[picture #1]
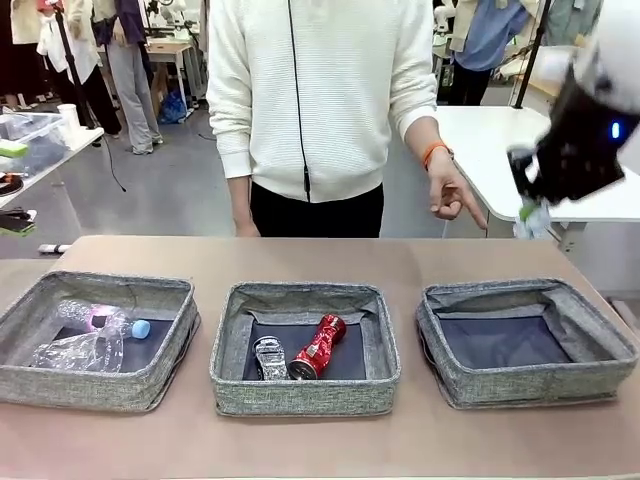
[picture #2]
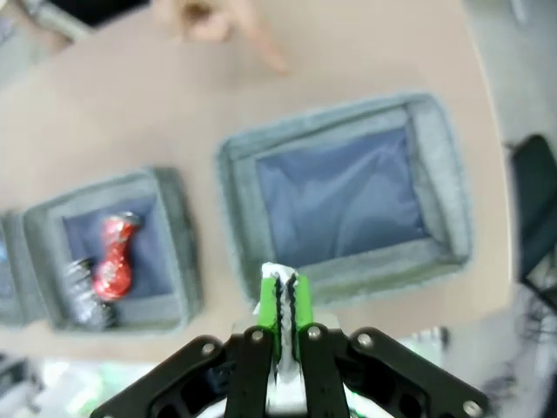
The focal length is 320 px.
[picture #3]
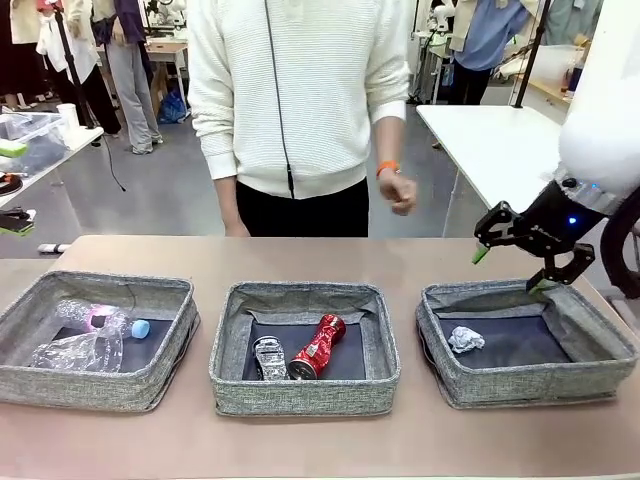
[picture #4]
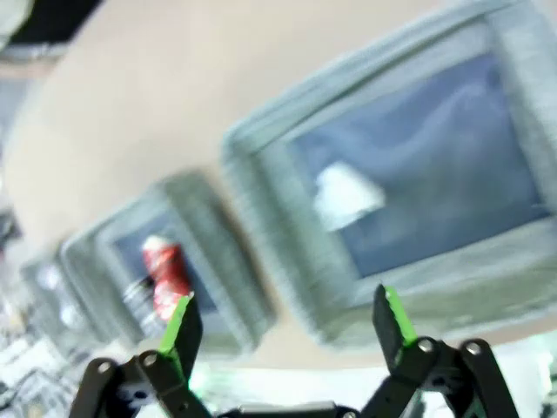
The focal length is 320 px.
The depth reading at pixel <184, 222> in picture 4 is 312 millimeters.
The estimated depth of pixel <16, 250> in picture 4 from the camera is 2431 millimeters.
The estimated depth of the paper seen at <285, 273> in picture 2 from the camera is 146 millimeters.
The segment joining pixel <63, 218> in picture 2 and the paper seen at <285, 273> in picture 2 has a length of 493 millimeters.
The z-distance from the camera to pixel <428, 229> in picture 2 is 403 millimeters.
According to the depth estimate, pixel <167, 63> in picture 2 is 434 millimeters from the camera.
